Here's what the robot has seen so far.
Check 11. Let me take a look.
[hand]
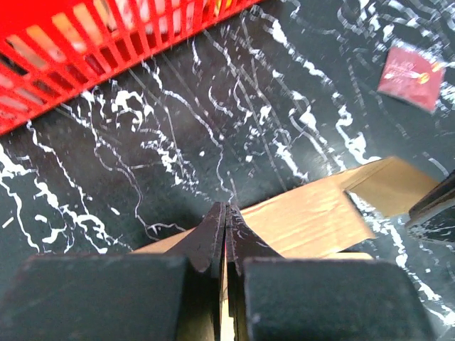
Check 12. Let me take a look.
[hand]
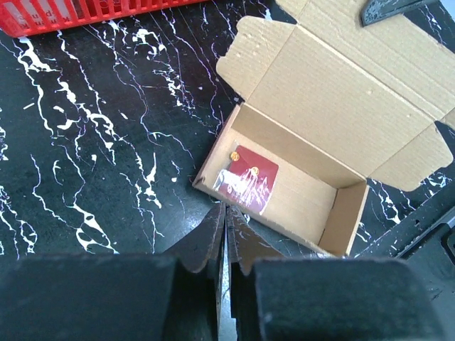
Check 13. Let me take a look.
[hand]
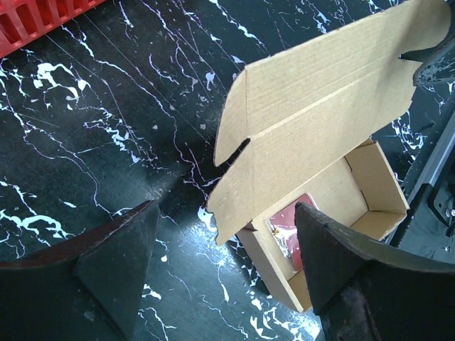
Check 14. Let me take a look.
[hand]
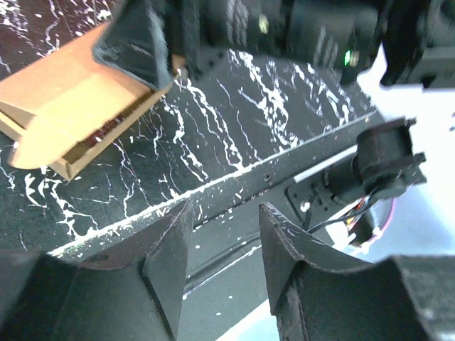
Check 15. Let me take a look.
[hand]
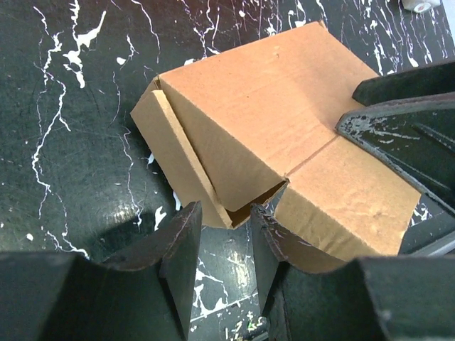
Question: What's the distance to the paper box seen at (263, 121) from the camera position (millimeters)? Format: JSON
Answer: {"estimate_mm": 151}

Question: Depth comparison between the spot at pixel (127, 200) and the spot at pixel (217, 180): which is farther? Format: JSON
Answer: {"estimate": "spot at pixel (127, 200)"}

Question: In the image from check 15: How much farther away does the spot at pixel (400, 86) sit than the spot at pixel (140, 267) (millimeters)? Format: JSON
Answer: {"estimate_mm": 114}

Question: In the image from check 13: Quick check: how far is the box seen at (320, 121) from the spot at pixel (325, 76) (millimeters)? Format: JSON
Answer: {"estimate_mm": 40}

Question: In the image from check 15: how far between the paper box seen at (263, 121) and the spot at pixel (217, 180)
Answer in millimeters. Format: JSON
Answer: {"estimate_mm": 42}

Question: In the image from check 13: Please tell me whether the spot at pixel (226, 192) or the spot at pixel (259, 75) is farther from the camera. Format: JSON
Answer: {"estimate": "spot at pixel (226, 192)"}

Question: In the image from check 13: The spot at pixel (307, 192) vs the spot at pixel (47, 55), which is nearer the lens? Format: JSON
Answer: {"estimate": "spot at pixel (47, 55)"}

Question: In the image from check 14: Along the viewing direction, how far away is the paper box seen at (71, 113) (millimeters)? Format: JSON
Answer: {"estimate_mm": 197}

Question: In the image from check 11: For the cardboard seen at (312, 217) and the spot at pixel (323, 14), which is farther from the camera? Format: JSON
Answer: {"estimate": "spot at pixel (323, 14)"}

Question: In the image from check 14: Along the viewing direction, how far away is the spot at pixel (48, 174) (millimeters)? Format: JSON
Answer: {"estimate_mm": 293}

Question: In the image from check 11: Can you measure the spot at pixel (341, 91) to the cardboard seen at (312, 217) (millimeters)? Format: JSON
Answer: {"estimate_mm": 189}

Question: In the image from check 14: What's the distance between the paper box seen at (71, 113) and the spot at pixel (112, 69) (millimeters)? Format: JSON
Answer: {"estimate_mm": 56}

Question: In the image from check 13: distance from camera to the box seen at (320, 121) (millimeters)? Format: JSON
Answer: {"estimate_mm": 215}

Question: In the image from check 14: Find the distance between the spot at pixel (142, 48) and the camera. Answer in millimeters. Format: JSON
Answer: {"estimate_mm": 202}

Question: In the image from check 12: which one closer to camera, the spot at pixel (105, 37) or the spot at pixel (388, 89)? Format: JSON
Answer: {"estimate": "spot at pixel (388, 89)"}

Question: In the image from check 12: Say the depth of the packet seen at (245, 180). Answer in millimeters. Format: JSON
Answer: {"estimate_mm": 332}

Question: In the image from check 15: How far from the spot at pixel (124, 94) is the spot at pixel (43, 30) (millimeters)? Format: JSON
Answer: {"estimate_mm": 62}

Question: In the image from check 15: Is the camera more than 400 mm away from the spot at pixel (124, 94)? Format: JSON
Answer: {"estimate": false}

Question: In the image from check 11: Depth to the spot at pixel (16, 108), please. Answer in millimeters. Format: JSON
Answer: {"estimate_mm": 243}

